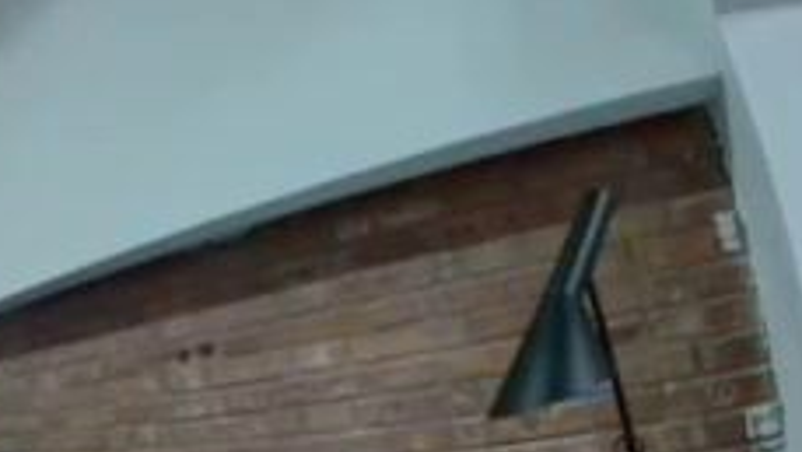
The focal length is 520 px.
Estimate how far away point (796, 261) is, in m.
0.575
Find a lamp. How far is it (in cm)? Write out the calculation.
Pixel: (565, 362)
Edges: (498, 392), (619, 373)
Apparent size = √((619 - 498)² + (392 - 373)²) = 122 px
True size ≈ 13.3 cm
Depth = focal length × true size / apparent size = 520 × 13.3 / 122 = 56.7 cm
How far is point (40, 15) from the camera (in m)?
1.165
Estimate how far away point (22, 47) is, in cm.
117.1
